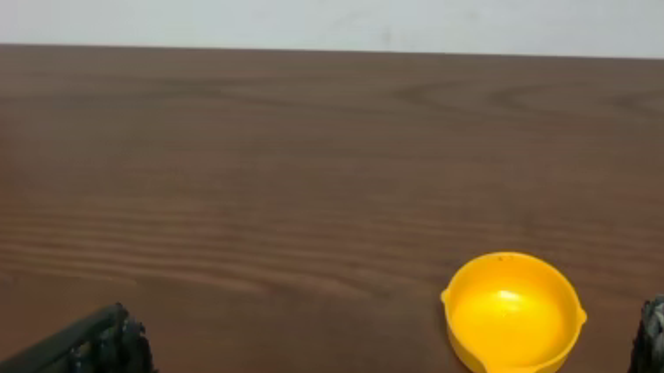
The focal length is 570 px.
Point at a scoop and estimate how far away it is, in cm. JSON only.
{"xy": [515, 316], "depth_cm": 29.4}
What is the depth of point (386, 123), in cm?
48.7
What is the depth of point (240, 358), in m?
0.287
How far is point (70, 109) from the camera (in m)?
0.516
